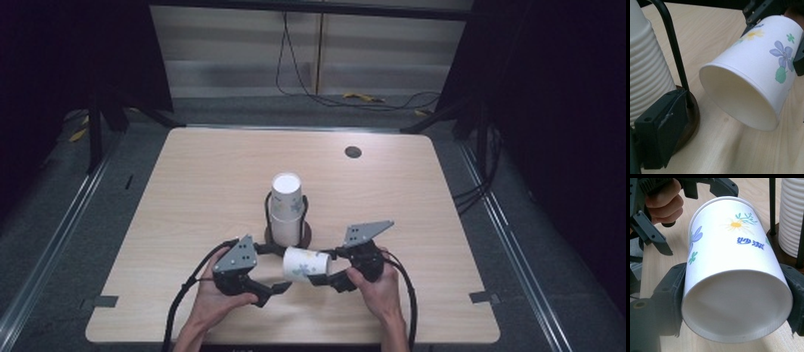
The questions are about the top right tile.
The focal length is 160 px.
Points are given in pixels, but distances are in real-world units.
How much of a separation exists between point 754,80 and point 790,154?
11.0cm

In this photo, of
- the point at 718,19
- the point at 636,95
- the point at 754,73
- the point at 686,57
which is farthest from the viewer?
the point at 718,19

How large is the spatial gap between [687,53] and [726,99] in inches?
8.19

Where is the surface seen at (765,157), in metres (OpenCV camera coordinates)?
(0.048, 0.071, 0.153)

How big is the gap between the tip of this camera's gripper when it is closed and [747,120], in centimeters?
2.8

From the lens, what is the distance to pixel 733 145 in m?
0.165

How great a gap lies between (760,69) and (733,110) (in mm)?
51

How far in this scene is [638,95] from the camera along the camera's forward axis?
127 millimetres

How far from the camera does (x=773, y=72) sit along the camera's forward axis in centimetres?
9.7

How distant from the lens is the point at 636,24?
0.366 ft

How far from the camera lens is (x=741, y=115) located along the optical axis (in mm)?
130

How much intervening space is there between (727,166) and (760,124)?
0.061 metres

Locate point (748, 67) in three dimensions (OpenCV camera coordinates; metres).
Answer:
(0.019, -0.011, 0.093)

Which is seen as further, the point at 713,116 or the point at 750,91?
the point at 713,116

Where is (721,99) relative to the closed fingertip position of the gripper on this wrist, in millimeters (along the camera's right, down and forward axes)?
(-16, 3, 18)

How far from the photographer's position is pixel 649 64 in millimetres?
125

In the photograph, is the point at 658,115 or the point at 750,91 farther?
the point at 750,91

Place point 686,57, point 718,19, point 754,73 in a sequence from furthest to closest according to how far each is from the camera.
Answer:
point 718,19, point 686,57, point 754,73

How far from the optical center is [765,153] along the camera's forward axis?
0.511 ft

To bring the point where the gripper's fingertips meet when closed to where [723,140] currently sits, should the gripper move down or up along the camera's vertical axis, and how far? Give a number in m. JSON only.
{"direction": "down", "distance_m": 0.050}

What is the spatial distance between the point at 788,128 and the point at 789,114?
0.022 meters

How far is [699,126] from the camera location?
18.6cm

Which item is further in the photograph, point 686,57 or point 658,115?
point 686,57

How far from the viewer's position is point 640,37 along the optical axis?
0.370 ft

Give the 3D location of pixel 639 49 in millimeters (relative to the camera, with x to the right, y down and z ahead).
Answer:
(-53, -26, 114)

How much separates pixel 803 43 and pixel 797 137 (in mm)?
105

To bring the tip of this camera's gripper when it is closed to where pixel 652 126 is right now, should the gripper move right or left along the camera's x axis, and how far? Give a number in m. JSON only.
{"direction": "left", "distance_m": 0.045}
